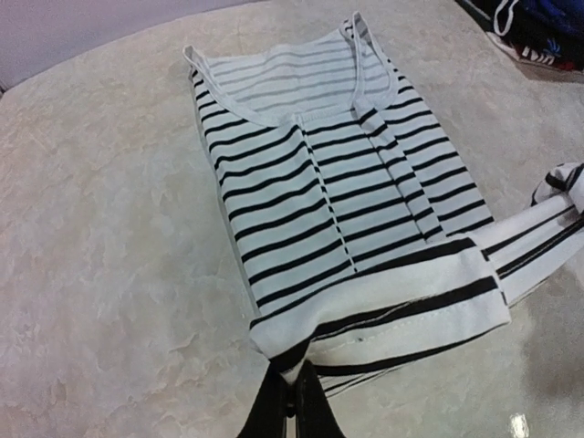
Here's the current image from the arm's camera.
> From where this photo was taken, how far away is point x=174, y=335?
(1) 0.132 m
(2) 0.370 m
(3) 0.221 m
(3) 0.221 m
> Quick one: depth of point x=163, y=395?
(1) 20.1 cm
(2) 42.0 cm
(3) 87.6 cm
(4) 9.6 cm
(1) 20.1 cm
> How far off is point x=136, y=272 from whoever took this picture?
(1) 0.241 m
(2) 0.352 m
(1) 0.241 m
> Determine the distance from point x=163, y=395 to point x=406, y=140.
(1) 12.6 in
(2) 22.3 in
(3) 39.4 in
(1) 12.6 in
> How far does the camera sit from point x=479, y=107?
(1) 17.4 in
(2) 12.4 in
(2) 12.4 in
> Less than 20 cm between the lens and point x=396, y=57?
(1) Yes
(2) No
(2) No
